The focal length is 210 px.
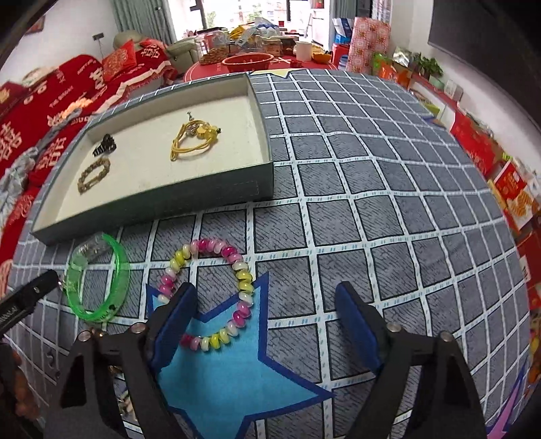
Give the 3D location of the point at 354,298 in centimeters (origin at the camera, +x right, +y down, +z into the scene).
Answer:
(4.4, 3.3, 9.2)

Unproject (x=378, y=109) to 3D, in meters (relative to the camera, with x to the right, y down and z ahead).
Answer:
(0.164, -0.175, 0.230)

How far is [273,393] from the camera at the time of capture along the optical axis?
91 mm

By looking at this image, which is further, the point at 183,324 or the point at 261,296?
the point at 261,296

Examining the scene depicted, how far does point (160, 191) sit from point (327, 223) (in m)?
0.117

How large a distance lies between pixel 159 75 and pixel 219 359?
84.69 inches

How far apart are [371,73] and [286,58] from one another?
1.736 meters

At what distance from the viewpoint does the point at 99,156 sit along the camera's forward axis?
21.9cm

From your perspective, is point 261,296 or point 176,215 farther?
point 176,215

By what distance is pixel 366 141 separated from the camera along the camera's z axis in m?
0.188

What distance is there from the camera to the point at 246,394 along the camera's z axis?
0.301ft

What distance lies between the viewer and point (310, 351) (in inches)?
4.03

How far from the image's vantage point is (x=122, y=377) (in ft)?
0.304

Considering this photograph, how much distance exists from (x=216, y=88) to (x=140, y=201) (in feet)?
0.697

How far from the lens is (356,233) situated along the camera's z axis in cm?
13.6

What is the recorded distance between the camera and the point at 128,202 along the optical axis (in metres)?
0.129

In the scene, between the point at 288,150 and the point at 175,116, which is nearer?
the point at 288,150
